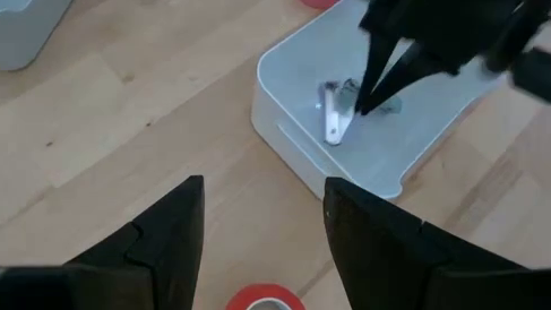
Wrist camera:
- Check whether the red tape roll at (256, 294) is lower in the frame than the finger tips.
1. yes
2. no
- 1
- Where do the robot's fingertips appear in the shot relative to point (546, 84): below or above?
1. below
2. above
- 1
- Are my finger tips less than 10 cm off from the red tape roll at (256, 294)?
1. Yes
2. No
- 2
